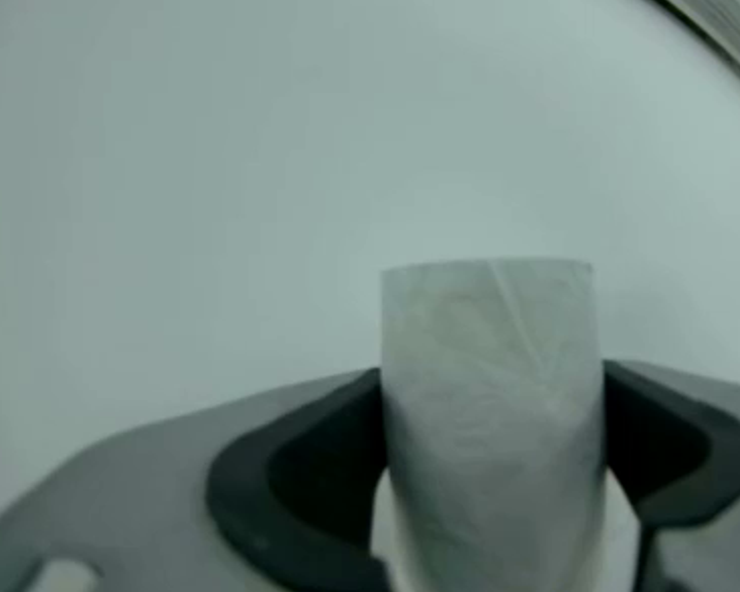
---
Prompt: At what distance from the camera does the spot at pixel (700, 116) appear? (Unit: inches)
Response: 12.5

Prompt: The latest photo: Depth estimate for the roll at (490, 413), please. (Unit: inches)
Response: 3.3

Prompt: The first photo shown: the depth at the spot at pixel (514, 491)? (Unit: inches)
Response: 3.4

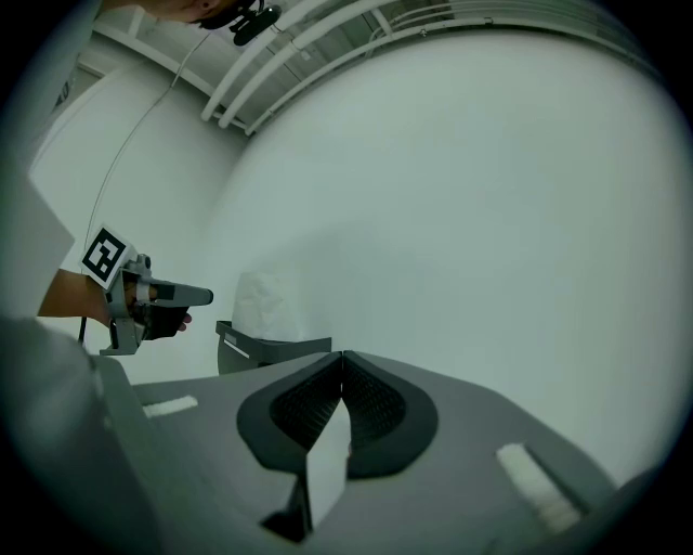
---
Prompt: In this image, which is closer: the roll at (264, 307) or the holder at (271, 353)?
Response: holder

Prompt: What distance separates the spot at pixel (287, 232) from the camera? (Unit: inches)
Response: 15.7

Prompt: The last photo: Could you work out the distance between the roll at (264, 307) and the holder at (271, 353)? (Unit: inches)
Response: 4.6

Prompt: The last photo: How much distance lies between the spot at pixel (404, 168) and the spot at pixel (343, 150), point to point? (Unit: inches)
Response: 7.9

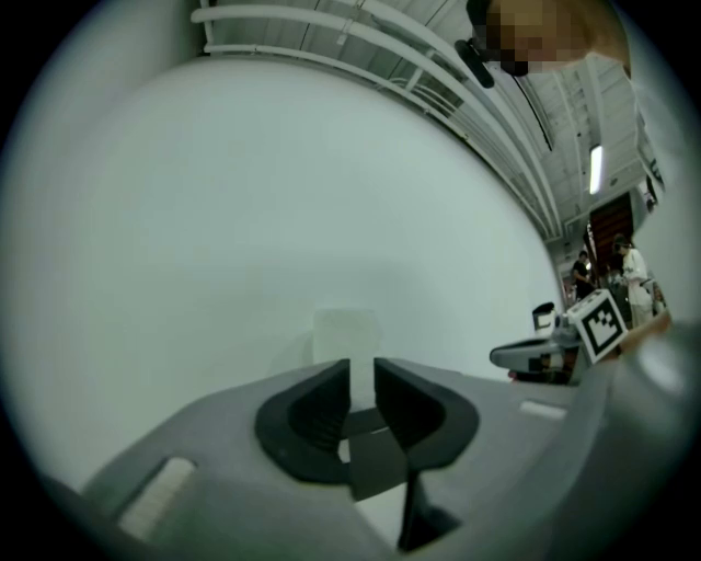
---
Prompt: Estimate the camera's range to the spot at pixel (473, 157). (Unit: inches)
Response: 45.1

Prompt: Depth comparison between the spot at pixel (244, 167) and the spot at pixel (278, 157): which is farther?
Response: spot at pixel (278, 157)

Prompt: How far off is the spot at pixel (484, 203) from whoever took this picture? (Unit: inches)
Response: 30.5

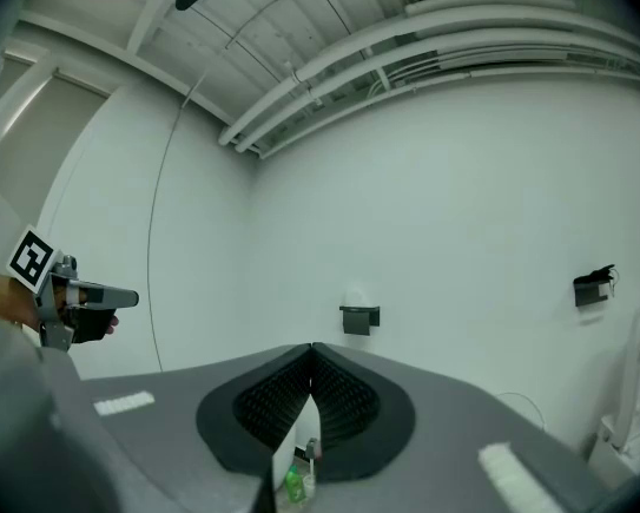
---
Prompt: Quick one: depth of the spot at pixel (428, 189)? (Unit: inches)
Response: 36.9

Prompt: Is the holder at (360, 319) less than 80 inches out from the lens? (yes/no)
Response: Yes.

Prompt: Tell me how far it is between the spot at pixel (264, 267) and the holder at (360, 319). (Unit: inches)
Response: 39.4

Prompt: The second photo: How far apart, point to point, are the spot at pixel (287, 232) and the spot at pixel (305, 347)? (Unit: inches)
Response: 11.5

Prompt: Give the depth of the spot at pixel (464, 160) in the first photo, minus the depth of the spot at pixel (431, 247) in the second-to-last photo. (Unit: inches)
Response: -8.8

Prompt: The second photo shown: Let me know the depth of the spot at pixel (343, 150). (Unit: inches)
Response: 14.4

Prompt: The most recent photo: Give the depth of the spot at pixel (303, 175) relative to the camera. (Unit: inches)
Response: 60.8

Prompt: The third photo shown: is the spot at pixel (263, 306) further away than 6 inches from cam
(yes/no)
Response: Yes.

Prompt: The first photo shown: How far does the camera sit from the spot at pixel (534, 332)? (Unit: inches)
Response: 3.0

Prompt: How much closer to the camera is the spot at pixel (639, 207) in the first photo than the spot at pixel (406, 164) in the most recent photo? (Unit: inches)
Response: 31.4

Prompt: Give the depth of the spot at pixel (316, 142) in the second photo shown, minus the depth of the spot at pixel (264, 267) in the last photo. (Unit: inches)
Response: -44.0

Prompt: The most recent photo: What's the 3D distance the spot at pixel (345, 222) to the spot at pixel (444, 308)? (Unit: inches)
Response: 31.6

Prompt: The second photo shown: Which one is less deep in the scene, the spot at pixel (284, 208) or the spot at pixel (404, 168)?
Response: spot at pixel (404, 168)

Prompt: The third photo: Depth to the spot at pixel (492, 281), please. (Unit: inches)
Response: 21.5

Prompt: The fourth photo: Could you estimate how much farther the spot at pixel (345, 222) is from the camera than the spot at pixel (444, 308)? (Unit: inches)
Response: 16.8

